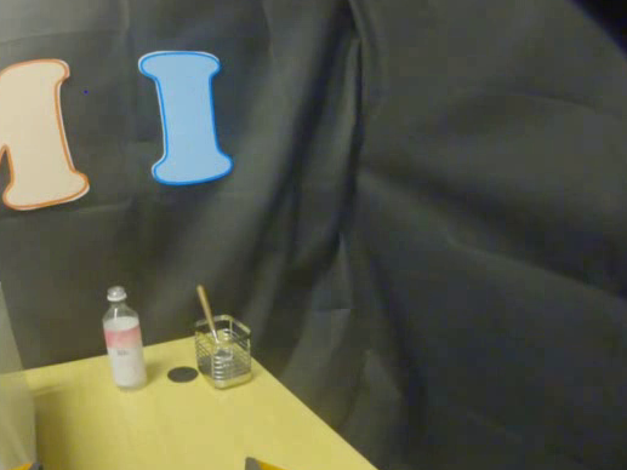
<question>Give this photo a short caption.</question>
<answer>Tabletop items before a dark curtain</answer>
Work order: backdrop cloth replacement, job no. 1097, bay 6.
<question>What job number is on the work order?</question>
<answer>Job no. 1097</answer>
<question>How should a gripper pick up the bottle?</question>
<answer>Close the gripper gently around the middle of its body and keep it upright.</answer>
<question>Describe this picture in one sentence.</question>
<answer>A yellowish table holds a bottle, a flat black disc and a metal basket with a stick in it, in front of a dark cloth with large letter cutouts on it.</answer>
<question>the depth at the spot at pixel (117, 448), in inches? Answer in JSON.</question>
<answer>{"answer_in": 15.4}</answer>
